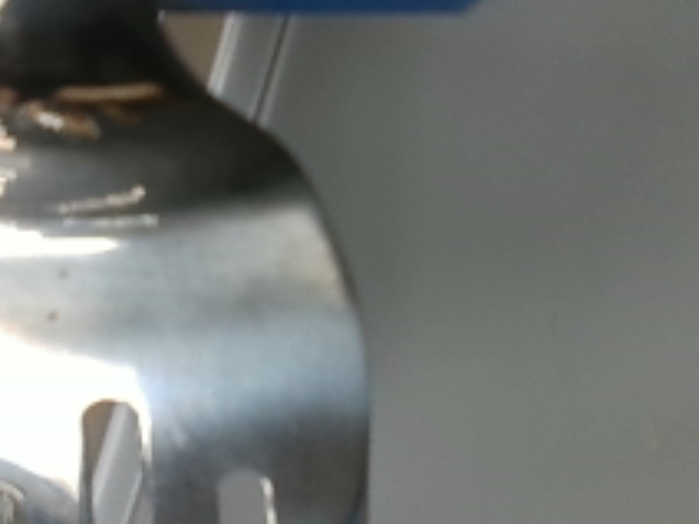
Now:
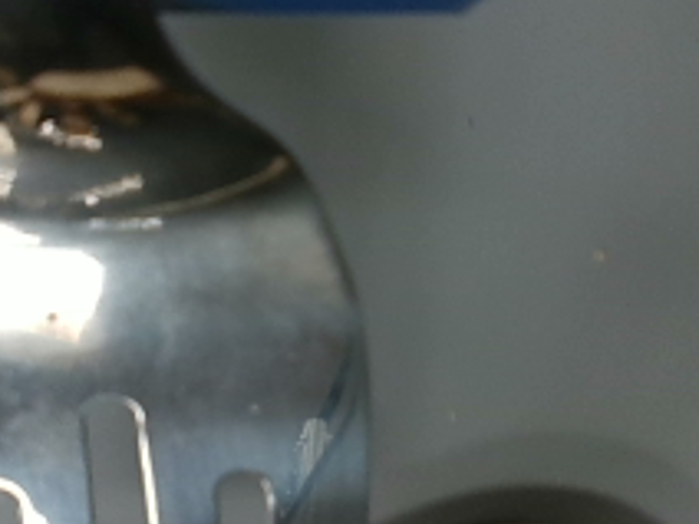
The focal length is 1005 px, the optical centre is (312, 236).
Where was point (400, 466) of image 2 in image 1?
out of view
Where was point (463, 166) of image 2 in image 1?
[543, 368]
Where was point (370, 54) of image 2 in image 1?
[473, 279]
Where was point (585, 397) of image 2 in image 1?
out of view
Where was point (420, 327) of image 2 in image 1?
[489, 499]
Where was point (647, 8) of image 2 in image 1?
out of view
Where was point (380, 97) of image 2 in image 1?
[477, 314]
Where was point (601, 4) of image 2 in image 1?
[681, 232]
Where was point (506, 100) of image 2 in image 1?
[587, 313]
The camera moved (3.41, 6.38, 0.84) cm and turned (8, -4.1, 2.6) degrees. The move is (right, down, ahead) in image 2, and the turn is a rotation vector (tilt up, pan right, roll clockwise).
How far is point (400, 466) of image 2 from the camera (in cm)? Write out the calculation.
In image 1: out of view, so can't triangulate
Estimated depth ≈ 19.4 cm
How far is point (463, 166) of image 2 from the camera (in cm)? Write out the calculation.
In image 1: (543, 368)
Lens distortion: small
Without the rotation = (543, 368) rotated by (-8, 4.1, -2.6) degrees = (637, 506)
Shift in y = 506 - 166 = 340 px
Pixels from centre = 506 - 236 = 270 px
Depth = (focal length · move down - pixels from centre · move ahead) / shift = (1005 · 6.38 - 270 · 0.84) / 340 = (6411.9 - 226.8) / 340 = 6185.1 / 340 = 18.2 cm
